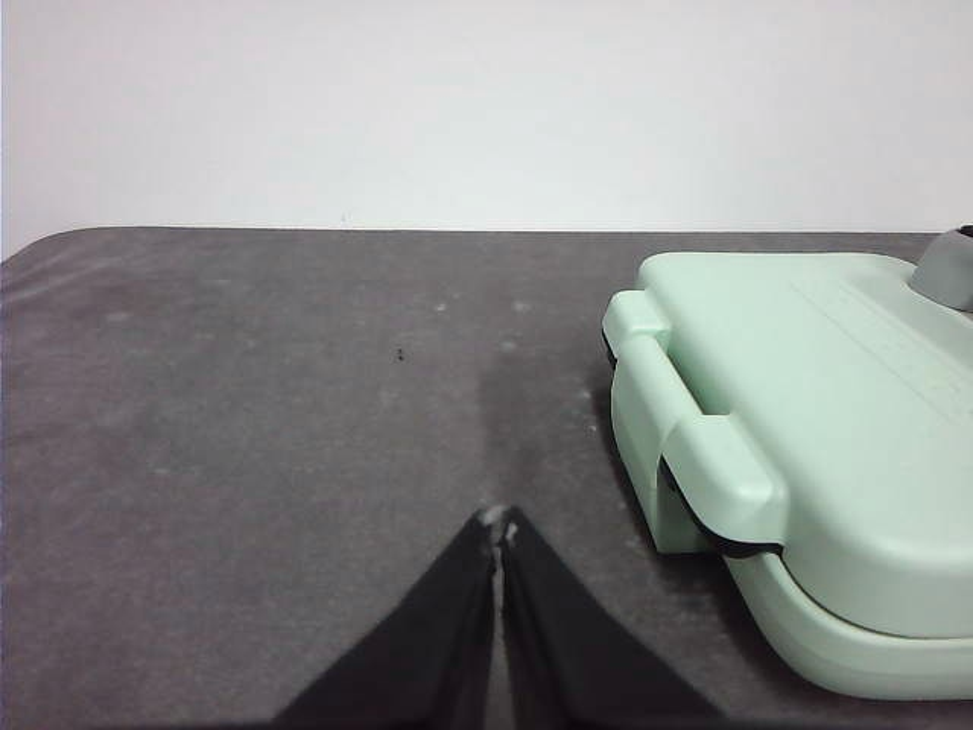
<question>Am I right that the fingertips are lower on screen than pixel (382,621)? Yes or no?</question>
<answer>No.</answer>
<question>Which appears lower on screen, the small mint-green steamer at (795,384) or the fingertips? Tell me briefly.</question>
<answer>The fingertips are lower in the photo.</answer>
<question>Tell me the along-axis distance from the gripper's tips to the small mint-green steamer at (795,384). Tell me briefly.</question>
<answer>The small mint-green steamer is 148 millimetres ahead.</answer>
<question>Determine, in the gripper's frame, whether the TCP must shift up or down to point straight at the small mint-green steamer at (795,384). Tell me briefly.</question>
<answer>It's down.</answer>
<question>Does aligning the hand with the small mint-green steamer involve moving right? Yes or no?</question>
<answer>Yes.</answer>
